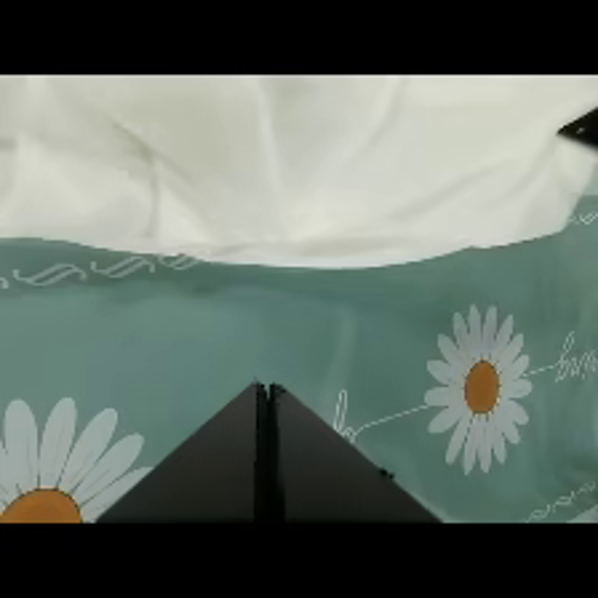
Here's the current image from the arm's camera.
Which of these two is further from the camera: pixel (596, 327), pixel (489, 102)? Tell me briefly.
Pixel (596, 327) is the more distant one.
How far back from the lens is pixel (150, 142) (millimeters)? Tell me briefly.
About 315 mm.
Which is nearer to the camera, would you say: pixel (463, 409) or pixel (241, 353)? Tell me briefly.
It looks like pixel (241, 353) is nearer.
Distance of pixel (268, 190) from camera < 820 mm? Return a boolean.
true
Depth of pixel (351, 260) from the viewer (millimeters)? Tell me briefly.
The camera is 387 mm from pixel (351, 260).
